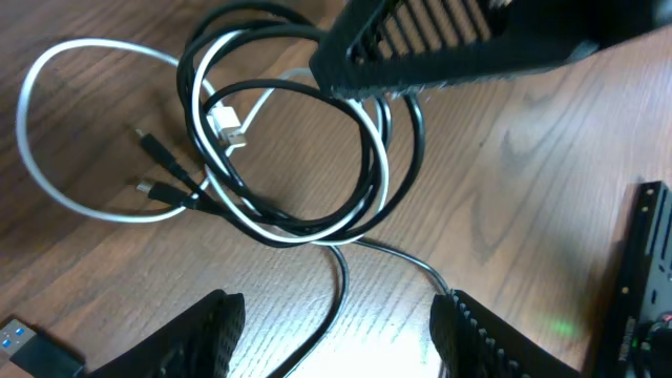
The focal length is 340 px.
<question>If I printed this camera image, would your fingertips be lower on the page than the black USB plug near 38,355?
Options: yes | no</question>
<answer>no</answer>
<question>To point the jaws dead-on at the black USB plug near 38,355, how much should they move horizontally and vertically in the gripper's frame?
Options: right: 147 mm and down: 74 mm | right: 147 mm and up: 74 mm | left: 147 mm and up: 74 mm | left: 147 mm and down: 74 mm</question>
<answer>left: 147 mm and down: 74 mm</answer>
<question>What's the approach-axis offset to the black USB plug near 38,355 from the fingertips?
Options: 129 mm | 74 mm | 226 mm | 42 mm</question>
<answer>42 mm</answer>
